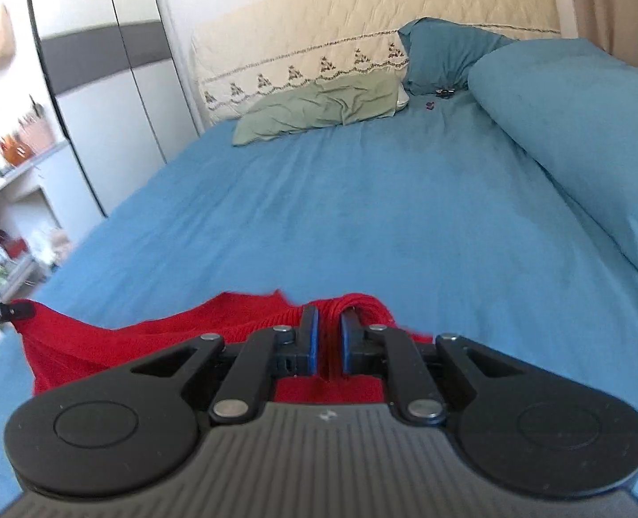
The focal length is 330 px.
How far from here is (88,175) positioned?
3.159ft

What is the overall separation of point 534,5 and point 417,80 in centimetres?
67.3

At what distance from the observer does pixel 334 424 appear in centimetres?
5.7

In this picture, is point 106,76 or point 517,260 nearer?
point 517,260

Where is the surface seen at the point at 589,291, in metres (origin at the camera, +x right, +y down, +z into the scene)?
(0.288, 0.039, 0.264)

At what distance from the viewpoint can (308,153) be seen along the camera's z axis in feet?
2.785

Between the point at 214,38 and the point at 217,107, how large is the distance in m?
0.357

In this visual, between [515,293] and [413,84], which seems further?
[413,84]

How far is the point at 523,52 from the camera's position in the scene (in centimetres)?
58.2

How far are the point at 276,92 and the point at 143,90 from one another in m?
0.646

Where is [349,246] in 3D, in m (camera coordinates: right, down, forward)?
(0.043, -0.018, 0.470)

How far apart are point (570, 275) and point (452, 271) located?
0.480 ft

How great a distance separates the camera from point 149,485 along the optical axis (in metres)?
0.039

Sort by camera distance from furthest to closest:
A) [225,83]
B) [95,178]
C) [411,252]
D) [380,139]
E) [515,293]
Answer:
[225,83] → [95,178] → [380,139] → [411,252] → [515,293]

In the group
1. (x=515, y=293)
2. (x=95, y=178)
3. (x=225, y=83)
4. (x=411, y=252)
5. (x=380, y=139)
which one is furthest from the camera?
(x=225, y=83)

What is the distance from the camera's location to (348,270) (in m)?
0.428

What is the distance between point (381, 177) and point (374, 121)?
0.411 metres

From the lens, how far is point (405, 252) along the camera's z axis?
1.395 feet

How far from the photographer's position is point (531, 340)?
0.260m

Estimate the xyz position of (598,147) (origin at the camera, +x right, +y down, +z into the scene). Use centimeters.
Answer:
(36.6, -14.1, 29.5)

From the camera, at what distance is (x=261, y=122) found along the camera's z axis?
1060mm

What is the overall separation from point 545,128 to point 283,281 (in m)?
0.498

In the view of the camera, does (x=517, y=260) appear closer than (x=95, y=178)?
Yes
